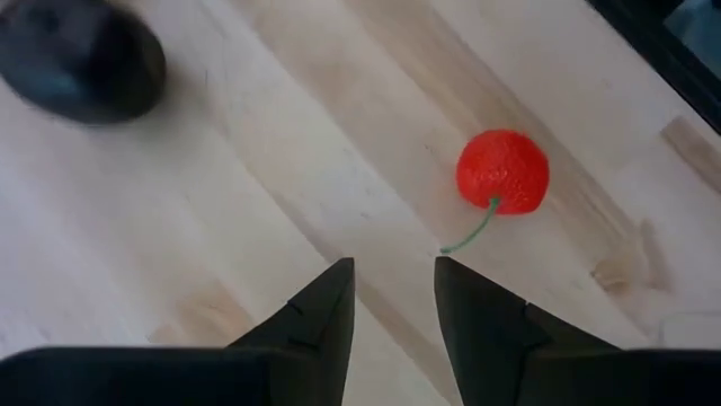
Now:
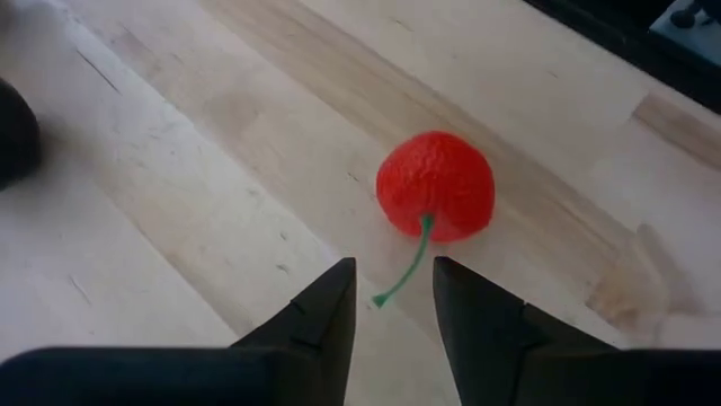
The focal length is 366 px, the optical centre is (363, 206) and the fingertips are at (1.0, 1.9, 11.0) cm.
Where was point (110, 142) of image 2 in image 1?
[223, 87]
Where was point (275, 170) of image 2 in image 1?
[365, 133]
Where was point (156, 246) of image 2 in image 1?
[263, 186]
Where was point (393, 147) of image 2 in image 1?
[469, 133]
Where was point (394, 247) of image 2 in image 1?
[459, 211]
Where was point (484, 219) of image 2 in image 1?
[536, 204]
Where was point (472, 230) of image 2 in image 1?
[527, 212]
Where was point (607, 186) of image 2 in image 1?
[626, 188]
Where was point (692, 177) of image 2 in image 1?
[693, 192]
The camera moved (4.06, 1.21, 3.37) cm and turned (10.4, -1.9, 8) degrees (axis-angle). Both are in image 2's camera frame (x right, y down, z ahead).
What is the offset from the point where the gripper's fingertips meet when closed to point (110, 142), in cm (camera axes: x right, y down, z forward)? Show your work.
Same point in image 1: (223, 87)
Lens distortion: small
Without the rotation = (223, 87) rotated by (-10.4, 1.9, -8) degrees = (232, 176)
Parallax in x = 232 − 110 = 122 px
Pixels from centre = 232 − 363 = -131 px
Depth = (focal length × move right − pixels from centre × move ahead) ÷ parallax = (366 × 4.06 − (-131) × 3.37) ÷ 122 = (1485.96 − (-441.47)) ÷ 122 = 1927.43 ÷ 122 = 15.8 cm
Right of the camera = (x − centre x) × depth ÷ focal length = (110 − 363) × 15.8 ÷ 366 = -10.9 cm
Down from the camera = (y − centre y) × depth ÷ focal length = (142 − 206) × 15.8 ÷ 366 = -2.8 cm
Offset = (right, down, depth) − fingertips = (-10.9, -2.8, 15.8) − (1.0, 1.9, 11.0) = (-11.9, -4.7, 4.8) cm
Between the fingers? no
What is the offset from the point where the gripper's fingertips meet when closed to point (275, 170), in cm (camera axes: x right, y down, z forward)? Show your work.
Same point in image 1: (365, 133)
Lens distortion: small
Without the rotation = (365, 133) rotated by (-10.4, 1.9, -8) degrees = (372, 200)
Parallax in x = 372 − 275 = 97 px
Pixels from centre = 372 − 363 = 9 px
Depth = (focal length × move right − pixels from centre × move ahead) ÷ parallax = (366 × 4.06 − 9 × 3.37) ÷ 97 = (1485.96 − 30.33) ÷ 97 = 1455.63 ÷ 97 = 15.0 cm
Right of the camera = (x − centre x) × depth ÷ focal length = (275 − 363) × 15.0 ÷ 366 = -3.6 cm
Down from the camera = (y − centre y) × depth ÷ focal length = (170 − 206) × 15.0 ÷ 366 = -1.5 cm
Offset = (right, down, depth) − fingertips = (-3.6, -1.5, 15.0) − (1.0, 1.9, 11.0) = (-4.6, -3.4, 4.0) cm
Between the fingers? no
